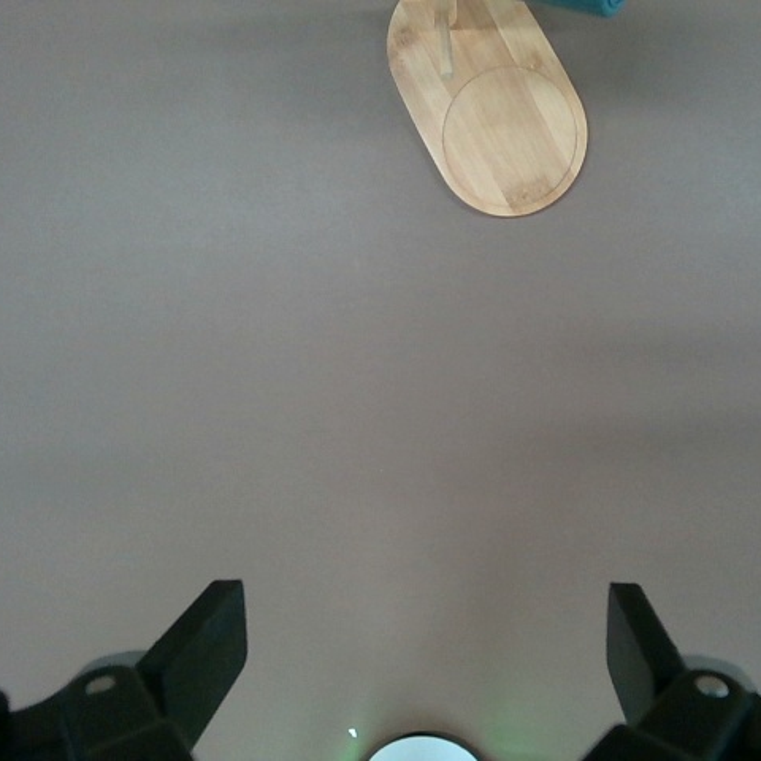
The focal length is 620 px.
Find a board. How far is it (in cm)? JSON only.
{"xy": [489, 95], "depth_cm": 54.0}
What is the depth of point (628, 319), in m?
0.589
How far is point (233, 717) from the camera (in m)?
0.679
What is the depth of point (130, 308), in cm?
58.9
